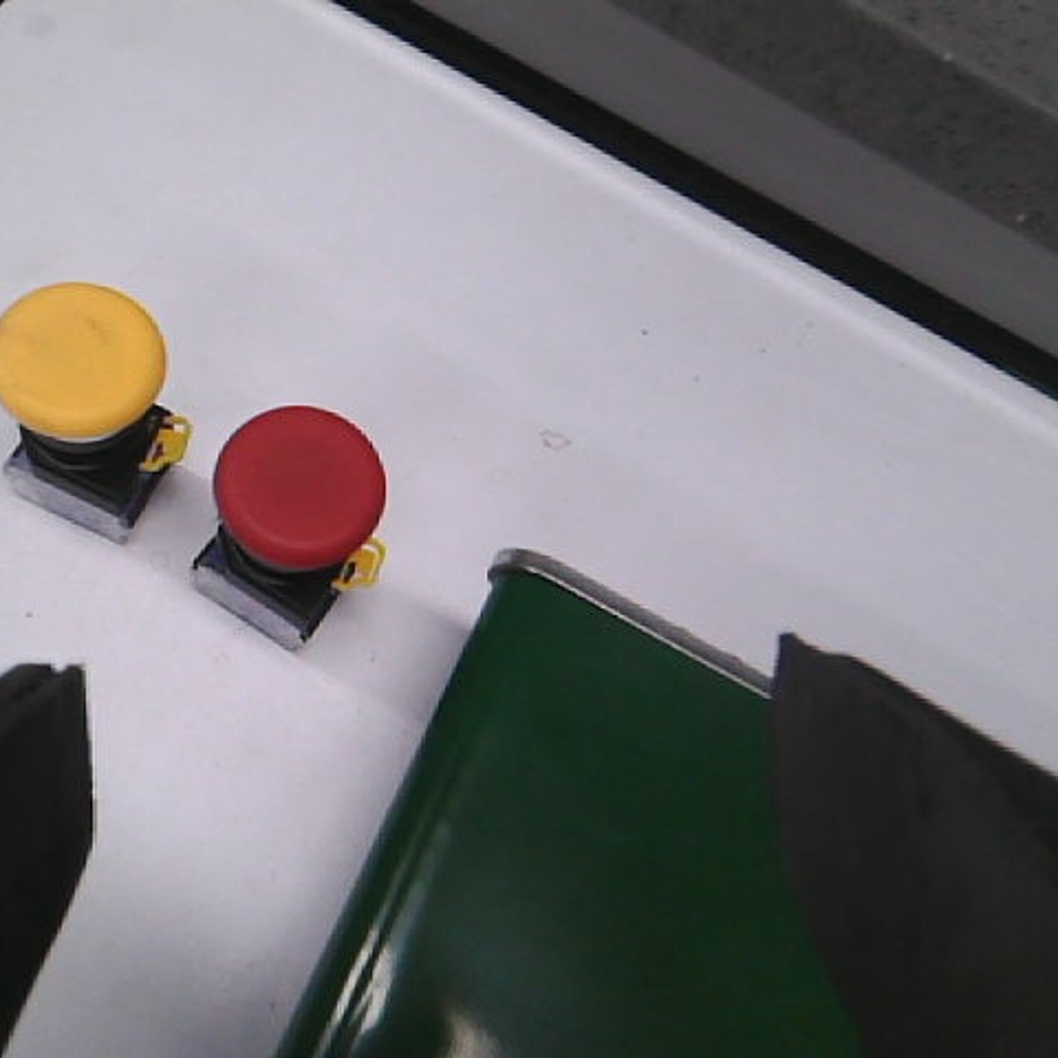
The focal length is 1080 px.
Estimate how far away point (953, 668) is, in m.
0.341
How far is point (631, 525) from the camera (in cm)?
33.6
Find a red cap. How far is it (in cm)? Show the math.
Position in the image: (298, 479)
Endpoints: (241, 428), (358, 545)
Apparent size = √((358 − 241)² + (545 − 428)²) = 165 px
Physical size ≈ 3.8 cm
Distance = focal length × physical size ÷ apparent size = 1080 × 3.8 ÷ 165 = 24.9 cm
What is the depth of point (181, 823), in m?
0.275
